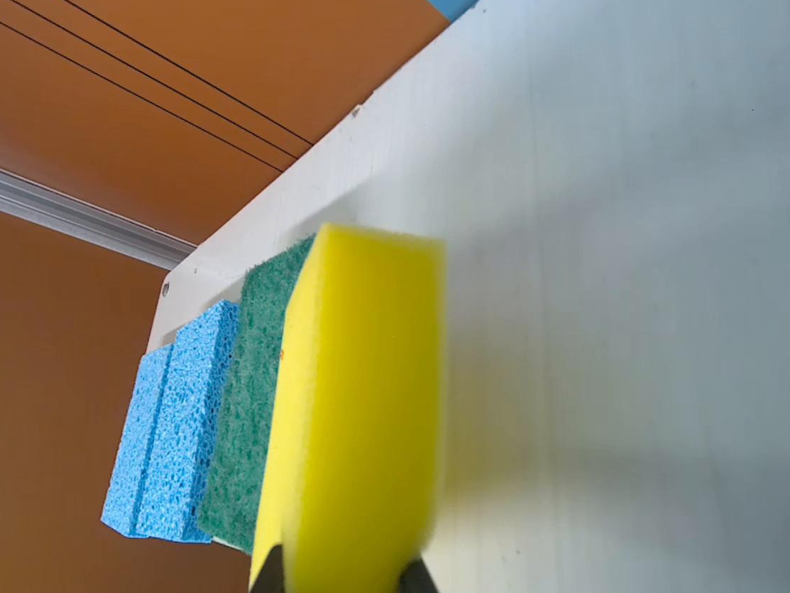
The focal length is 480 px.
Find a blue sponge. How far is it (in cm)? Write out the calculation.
Location: (184, 432)
Edge pixels: (171, 539), (199, 316)
Span in pixels = sqrt((199 - 171)^2 + (539 - 316)^2) = 225 px
Physical span: about 12.1 cm
Depth = focal length * physical span / span in pixels = 480 * 12.1 / 225 = 25.8 cm
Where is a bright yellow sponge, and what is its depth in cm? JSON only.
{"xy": [355, 446], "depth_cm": 8.0}
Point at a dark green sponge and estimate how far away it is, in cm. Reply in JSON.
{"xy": [227, 511], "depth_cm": 19.4}
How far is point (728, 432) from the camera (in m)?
0.088
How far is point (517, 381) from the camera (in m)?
0.125
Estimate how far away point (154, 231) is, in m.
0.806
